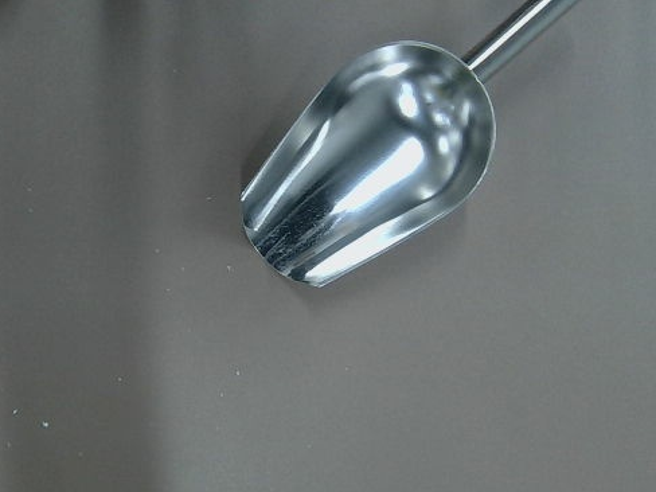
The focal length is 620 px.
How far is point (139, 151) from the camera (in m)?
0.37
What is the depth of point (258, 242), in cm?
36.2
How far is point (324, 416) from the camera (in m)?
0.37
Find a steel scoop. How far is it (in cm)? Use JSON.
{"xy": [369, 164], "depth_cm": 34.8}
